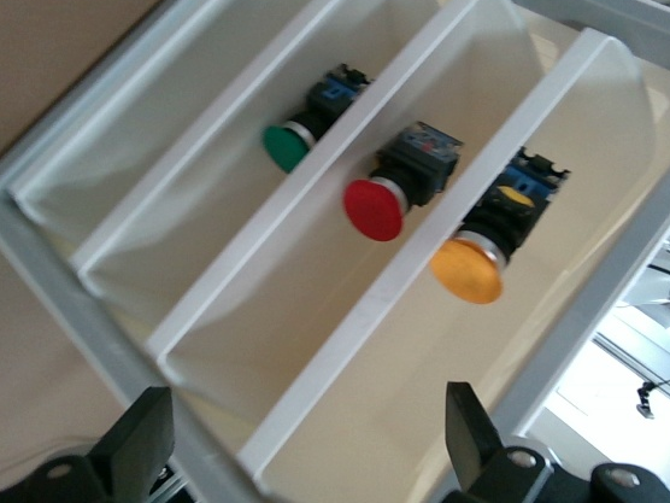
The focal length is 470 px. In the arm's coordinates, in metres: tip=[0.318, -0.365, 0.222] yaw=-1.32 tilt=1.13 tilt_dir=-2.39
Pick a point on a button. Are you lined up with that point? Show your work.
Button: at (479, 253)
Where the gripper would land if it went straight down: (15, 89)
Gap right in the picture ≈ 0.097 m
Gap up in the picture ≈ -0.016 m
Picture right, in the arm's axes = (cos(yaw), sin(yaw)) = (cos(-1.32), sin(-1.32)) = (0.248, -0.969)
Picture up, in the arm's axes = (-sin(yaw), cos(yaw)) = (0.969, 0.248)
Move = gap right × picture right + gap up × picture up = 0.097 × (0.248, -0.969) + (-0.016) × (0.969, 0.248) = (0.009, -0.098) m
Goal = tip + move = (0.318, -0.365) + (0.009, -0.098) = (0.327, -0.463) m
Distance to move = √(0.009² + (-0.098)²) = 0.098 m
Lined up (within 0.02 m)? 0.098 ≥ 0.02, so no
